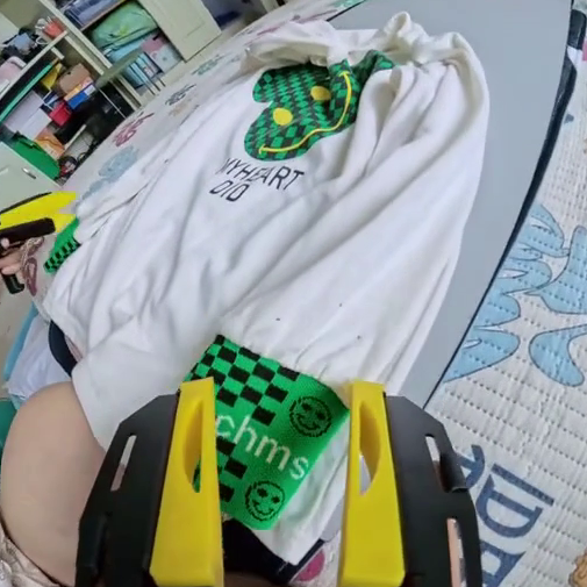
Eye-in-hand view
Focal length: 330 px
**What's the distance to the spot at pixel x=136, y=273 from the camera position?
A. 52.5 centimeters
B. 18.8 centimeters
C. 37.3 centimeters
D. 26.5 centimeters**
A

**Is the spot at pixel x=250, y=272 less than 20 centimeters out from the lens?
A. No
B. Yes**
A

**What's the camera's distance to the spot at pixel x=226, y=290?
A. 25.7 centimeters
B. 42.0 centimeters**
B

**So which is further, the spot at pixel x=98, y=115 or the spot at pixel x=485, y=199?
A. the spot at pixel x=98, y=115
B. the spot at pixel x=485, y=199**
A

